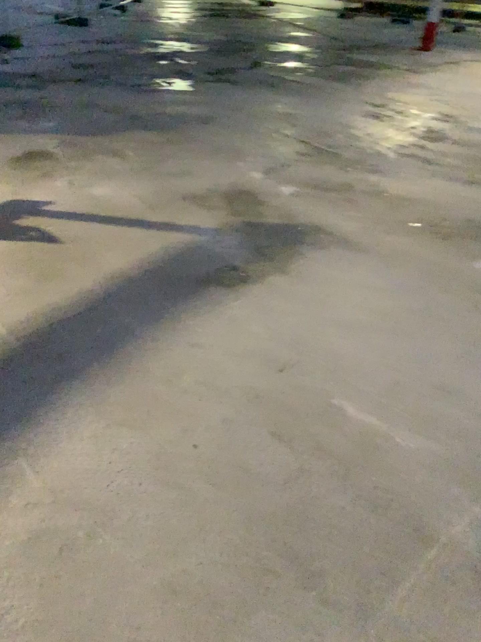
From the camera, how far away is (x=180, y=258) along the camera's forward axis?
2.81 metres

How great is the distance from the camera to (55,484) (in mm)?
1603

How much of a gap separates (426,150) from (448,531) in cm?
398

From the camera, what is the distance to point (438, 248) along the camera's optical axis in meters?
3.15

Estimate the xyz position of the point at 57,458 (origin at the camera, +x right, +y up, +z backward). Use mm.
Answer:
(-578, -460, -1680)

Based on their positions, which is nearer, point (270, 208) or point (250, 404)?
point (250, 404)

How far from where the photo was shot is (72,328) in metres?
2.24

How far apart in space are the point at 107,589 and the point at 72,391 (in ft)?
2.51

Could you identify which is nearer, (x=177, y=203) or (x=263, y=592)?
(x=263, y=592)

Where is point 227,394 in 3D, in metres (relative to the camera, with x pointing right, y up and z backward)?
(-0.04, -0.29, -1.96)

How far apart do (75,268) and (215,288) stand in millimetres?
720

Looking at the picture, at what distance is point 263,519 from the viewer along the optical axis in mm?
1536

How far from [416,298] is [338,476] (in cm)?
127

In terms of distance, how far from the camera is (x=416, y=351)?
7.40 ft

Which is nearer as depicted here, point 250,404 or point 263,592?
point 263,592

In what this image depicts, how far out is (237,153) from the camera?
4.39 meters

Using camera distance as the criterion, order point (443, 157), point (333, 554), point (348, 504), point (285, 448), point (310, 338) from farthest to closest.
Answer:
1. point (443, 157)
2. point (310, 338)
3. point (285, 448)
4. point (348, 504)
5. point (333, 554)

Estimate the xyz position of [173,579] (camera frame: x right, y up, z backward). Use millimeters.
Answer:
(-174, -692, -1381)

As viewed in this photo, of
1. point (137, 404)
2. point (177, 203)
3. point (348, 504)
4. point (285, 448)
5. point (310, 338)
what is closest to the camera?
point (348, 504)

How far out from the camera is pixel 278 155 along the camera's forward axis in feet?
14.5

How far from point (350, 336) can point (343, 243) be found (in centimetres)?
96

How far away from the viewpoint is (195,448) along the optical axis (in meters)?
1.74

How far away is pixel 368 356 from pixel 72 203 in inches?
83.4
